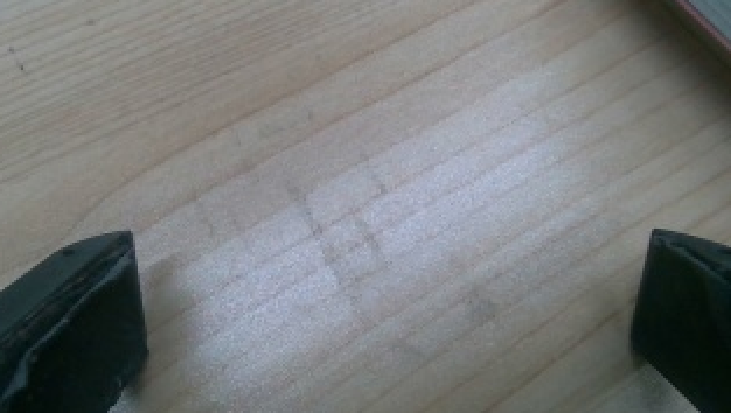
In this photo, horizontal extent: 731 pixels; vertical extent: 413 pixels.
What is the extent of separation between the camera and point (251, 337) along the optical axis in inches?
3.74

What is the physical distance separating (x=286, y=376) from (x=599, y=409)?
58 mm

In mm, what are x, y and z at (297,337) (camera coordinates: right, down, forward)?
(-13, 25, 96)

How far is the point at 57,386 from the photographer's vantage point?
60mm

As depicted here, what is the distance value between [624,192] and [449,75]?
45mm

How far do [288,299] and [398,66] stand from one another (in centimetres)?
5.8

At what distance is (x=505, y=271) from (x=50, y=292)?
0.079 m

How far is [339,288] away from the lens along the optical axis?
0.325ft

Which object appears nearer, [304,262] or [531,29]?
[304,262]

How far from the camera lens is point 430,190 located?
107mm

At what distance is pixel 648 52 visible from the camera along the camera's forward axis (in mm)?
122

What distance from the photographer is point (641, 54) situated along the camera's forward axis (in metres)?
0.121

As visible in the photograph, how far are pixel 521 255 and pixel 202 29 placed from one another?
8.8 cm

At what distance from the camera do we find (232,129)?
0.109 m

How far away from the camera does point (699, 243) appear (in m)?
0.080

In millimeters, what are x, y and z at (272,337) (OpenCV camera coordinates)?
(-18, 25, 95)

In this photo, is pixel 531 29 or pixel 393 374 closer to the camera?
pixel 393 374

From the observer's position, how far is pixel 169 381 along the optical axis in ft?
0.300

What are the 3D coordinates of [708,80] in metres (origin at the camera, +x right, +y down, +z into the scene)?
(0.078, -0.029, 0.120)

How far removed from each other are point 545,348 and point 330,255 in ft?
0.147
